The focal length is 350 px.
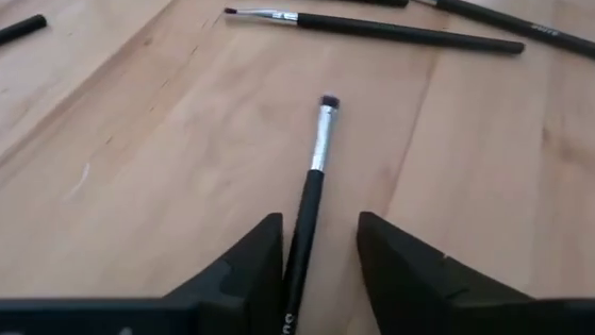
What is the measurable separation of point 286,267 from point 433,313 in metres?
0.037

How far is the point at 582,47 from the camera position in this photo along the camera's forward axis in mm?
120

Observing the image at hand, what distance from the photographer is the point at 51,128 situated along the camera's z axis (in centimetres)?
11.1

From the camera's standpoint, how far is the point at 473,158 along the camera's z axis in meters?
0.100

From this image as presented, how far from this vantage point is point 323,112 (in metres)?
0.109

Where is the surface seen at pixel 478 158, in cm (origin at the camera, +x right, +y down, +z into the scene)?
(5.2, -0.2, 10.0)

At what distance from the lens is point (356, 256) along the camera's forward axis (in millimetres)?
89

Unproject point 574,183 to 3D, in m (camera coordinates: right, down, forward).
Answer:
(0.076, 0.004, 0.095)

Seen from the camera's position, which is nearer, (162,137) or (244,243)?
(244,243)

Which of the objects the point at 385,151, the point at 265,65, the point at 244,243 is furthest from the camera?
the point at 265,65

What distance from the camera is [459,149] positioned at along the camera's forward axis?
0.102m

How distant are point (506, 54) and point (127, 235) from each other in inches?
5.38

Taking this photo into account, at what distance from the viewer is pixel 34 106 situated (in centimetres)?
11.6

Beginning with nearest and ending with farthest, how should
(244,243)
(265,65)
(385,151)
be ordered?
(244,243) → (385,151) → (265,65)

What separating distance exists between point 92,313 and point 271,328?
0.051 m

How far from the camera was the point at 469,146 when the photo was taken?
0.338ft

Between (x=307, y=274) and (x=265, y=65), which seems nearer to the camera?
(x=307, y=274)

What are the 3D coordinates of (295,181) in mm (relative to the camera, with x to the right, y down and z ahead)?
(-1, 4, 99)

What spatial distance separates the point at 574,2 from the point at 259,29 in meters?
0.125

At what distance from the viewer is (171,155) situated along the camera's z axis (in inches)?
4.12

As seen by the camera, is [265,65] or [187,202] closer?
[187,202]

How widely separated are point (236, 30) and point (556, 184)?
0.386 feet

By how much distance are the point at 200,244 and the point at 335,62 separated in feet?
0.255
